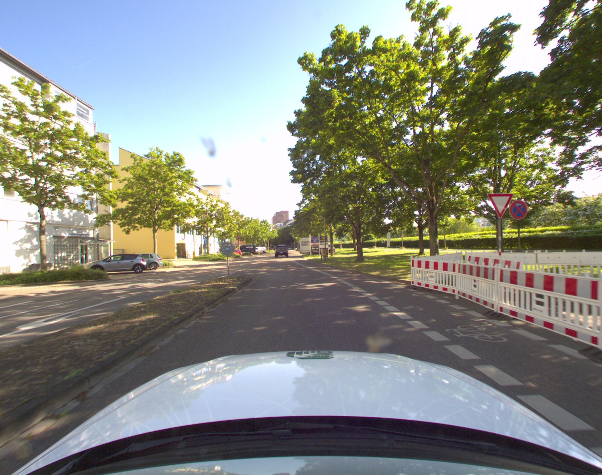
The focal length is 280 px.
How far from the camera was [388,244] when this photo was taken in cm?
5886

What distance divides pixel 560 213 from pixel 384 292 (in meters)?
53.1

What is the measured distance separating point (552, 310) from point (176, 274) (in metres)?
19.9

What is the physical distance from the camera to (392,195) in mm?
30110

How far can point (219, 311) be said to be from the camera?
6813mm

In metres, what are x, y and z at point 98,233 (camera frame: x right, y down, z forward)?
(-21.71, -0.44, 30.95)

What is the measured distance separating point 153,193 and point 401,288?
82.7 feet

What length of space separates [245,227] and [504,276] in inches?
2432

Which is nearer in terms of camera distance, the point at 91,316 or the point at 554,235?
the point at 91,316

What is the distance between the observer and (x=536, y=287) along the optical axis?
4748mm

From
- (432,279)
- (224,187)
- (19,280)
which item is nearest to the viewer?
(432,279)

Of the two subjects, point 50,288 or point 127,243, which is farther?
point 127,243

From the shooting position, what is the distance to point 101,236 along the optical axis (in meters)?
31.1

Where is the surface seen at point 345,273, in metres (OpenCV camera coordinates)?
(2.52, 2.01, 16.05)

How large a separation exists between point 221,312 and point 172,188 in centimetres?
2262

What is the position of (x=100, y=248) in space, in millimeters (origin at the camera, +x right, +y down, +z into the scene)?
(-20621, 1144, 29617)

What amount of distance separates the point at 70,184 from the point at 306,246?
3431 cm

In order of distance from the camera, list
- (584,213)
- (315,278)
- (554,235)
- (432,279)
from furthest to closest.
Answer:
(584,213) → (554,235) → (315,278) → (432,279)

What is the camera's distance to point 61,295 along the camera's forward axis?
11.5 m

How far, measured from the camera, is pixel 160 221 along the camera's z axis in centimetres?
2733

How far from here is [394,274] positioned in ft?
44.9

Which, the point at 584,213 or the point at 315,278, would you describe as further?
the point at 584,213

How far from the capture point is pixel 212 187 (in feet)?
257
